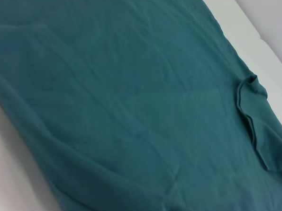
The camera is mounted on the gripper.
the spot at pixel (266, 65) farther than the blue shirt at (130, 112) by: 16.9 in
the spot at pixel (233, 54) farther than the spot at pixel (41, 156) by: 14.3 in
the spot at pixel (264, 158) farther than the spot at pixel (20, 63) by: 6.9 in
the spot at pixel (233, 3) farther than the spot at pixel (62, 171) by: 25.7 in
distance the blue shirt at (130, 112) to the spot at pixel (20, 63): 4.2 in
